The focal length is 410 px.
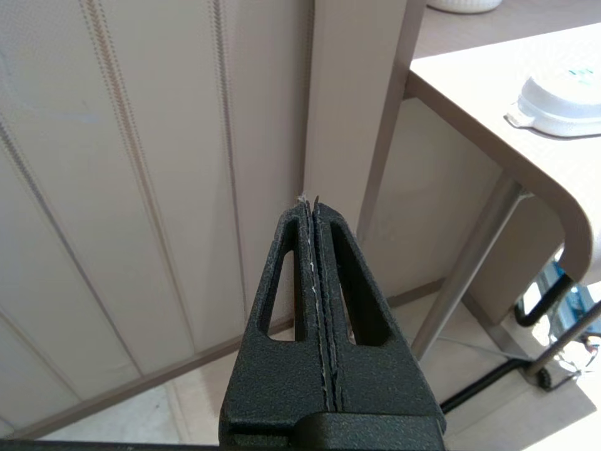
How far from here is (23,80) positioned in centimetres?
37.2

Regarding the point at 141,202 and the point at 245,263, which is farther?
the point at 245,263

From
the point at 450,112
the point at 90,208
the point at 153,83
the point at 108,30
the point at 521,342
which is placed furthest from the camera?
the point at 521,342

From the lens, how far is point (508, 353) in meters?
0.926

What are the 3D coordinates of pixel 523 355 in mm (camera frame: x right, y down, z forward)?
(488, 285, 921)

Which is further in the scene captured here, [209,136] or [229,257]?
[229,257]

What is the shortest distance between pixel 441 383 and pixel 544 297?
0.284m

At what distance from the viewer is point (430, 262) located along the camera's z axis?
996mm

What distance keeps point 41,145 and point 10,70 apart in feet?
0.271

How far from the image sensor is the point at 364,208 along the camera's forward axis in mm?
453

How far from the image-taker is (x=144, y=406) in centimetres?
80.6

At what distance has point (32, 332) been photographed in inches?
23.47

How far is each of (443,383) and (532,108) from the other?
755mm

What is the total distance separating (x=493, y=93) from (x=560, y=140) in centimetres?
6.6

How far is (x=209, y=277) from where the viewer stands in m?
0.718

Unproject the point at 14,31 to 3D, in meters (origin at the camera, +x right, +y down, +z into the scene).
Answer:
(-0.250, -0.170, 0.343)

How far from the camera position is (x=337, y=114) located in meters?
0.453

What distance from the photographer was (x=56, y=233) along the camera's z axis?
0.501 m

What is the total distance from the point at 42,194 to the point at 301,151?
348mm

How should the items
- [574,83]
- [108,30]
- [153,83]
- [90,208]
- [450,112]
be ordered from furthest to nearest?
[90,208]
[153,83]
[108,30]
[450,112]
[574,83]

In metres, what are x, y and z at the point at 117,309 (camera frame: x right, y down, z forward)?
(-0.301, 0.137, 0.654)

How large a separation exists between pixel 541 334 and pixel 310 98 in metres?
0.798

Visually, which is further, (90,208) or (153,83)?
(90,208)
